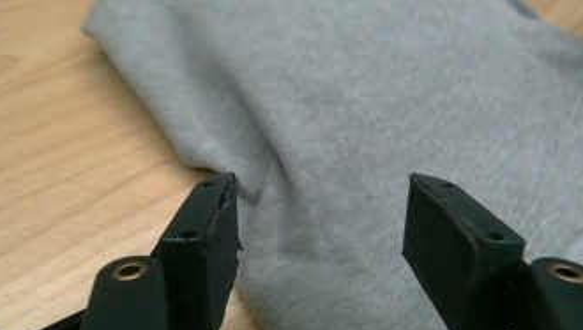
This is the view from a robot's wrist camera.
For pixel [318, 267] and pixel [430, 272], how much farther from the camera is the first? (Unit: inches) Round it. Don't use digits.
Answer: Two inches.
For pixel [60, 113] and pixel [347, 329], how much farther from the camera is the first? (Unit: inches) Round it. Don't use digits.
Answer: Two inches.
camera to pixel [43, 269] longer than camera to pixel [2, 129]? Reply YES or NO.
Answer: NO.
Pixel [228, 129] — depth? (Unit: inches) Round it. Don't use digits.
Answer: Six inches.
